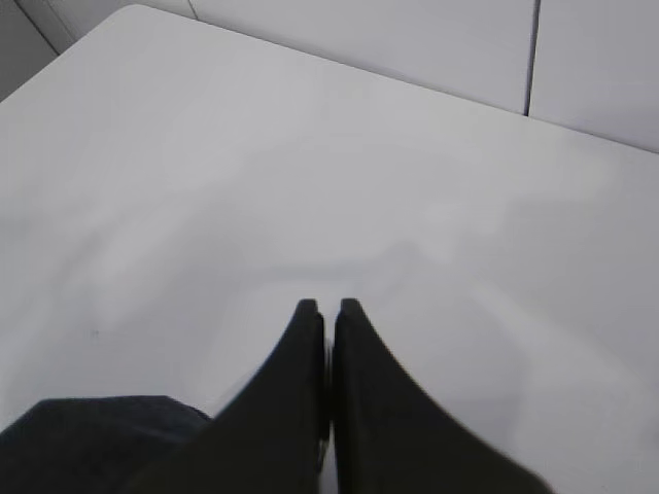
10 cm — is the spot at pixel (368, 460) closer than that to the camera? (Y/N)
Y.
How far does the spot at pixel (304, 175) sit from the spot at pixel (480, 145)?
13.4 cm.
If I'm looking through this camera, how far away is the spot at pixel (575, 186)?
33.1 cm.
